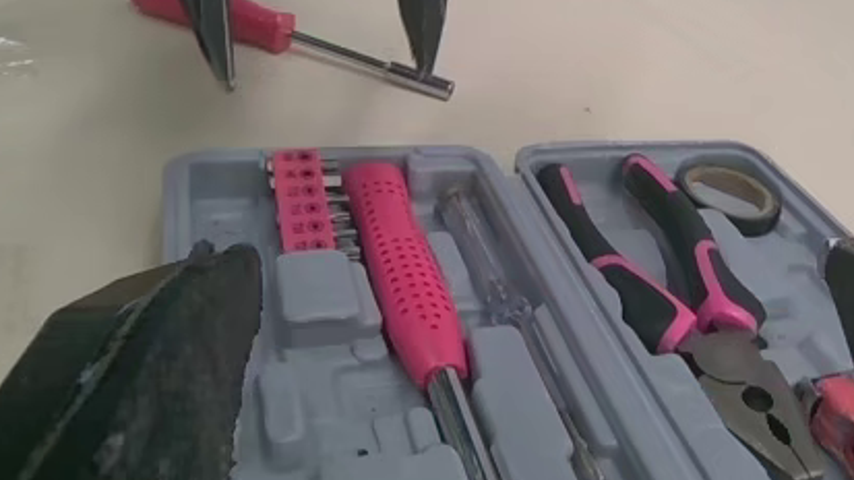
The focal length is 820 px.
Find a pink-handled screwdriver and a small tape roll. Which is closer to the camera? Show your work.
Pink-handled screwdriver: pixel (257, 25), depth ≈ 39.8 cm
Small tape roll: pixel (722, 189), depth ≈ 34.5 cm
Depths: 34.5 < 39.8
Answer: small tape roll
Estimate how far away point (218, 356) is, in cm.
8.4
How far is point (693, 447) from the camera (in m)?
0.21
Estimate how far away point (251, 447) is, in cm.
19.9
